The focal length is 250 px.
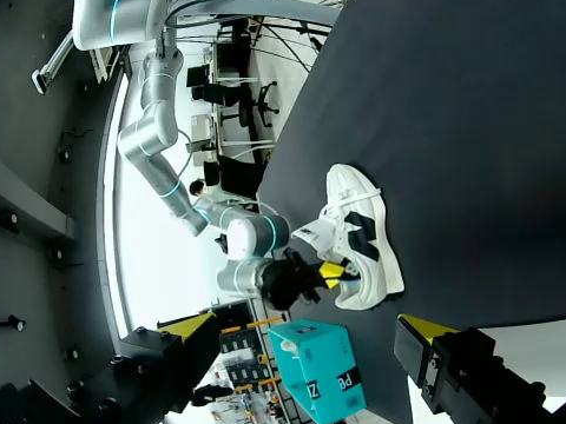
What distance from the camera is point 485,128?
8.62 inches

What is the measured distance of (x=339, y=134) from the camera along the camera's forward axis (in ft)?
1.78

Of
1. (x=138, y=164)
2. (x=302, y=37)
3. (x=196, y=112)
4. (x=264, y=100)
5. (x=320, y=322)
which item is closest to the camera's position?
(x=138, y=164)

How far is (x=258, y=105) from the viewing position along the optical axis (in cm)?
331.2

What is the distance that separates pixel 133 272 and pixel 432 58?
373.8cm

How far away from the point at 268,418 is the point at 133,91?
6.17 metres

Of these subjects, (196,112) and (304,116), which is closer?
(304,116)

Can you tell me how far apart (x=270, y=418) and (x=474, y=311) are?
371.0 centimetres

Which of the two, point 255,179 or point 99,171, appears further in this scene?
point 99,171

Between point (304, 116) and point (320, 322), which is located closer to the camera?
point (304, 116)

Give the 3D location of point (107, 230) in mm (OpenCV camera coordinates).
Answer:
(-2420, 209, 2803)

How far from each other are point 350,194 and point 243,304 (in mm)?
2763

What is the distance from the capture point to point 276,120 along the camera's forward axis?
3.28 meters

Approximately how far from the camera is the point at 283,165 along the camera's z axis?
0.92 m

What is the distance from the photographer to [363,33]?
15.25 inches

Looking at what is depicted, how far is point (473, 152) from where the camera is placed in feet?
0.80

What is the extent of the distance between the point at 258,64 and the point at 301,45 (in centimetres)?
178.5

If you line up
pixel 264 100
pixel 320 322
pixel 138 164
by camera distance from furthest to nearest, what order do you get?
pixel 264 100, pixel 320 322, pixel 138 164

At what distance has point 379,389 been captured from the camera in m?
0.49

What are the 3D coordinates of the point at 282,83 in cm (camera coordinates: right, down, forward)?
(-4.0, -166.7, 291.5)

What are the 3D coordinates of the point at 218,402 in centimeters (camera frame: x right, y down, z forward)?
(-99.0, 264.9, 268.0)

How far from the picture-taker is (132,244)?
10.190 feet

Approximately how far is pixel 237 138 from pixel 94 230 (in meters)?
2.74
